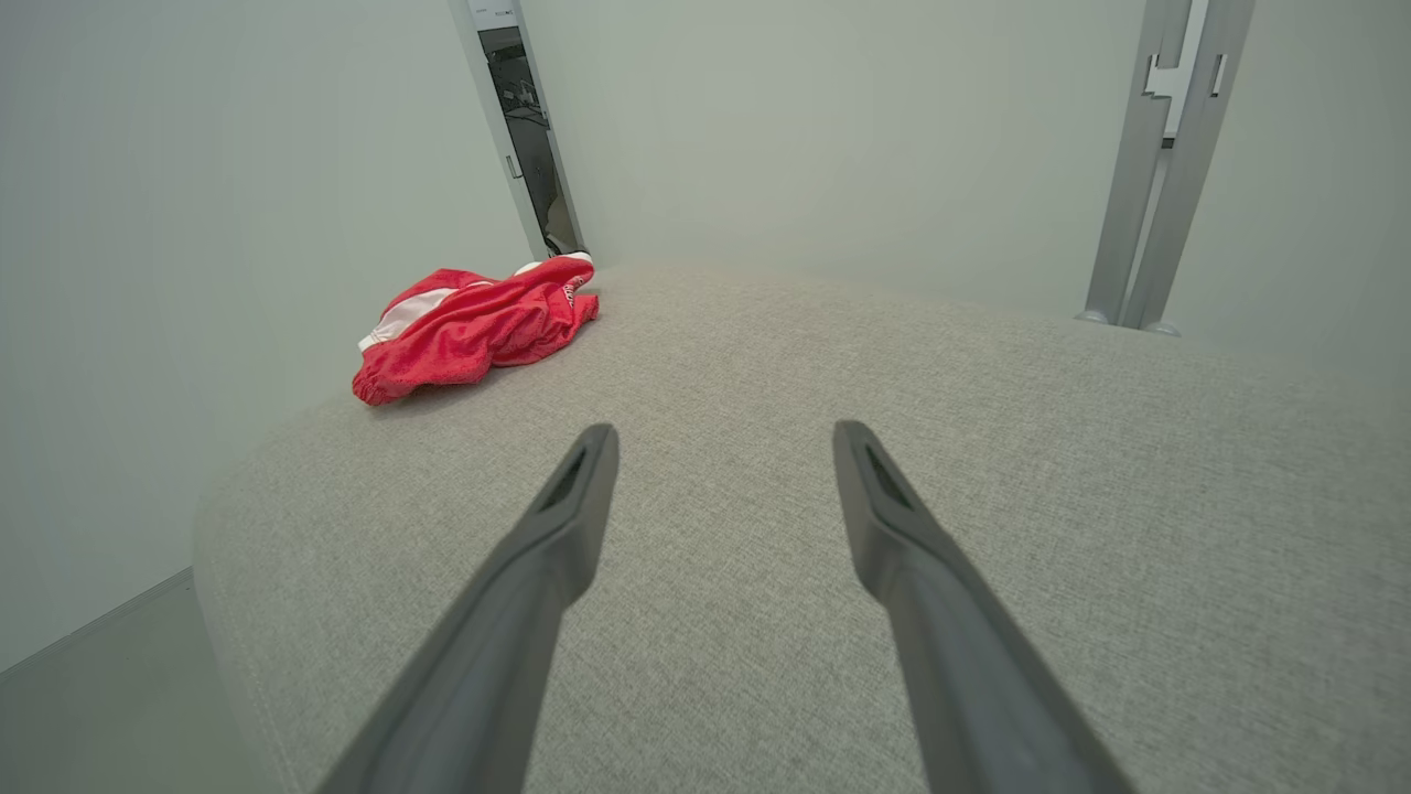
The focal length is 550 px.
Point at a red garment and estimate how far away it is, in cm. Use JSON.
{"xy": [467, 323], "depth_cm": 42.4}
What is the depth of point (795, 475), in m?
0.270
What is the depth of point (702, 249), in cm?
101.4
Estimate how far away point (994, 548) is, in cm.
21.5
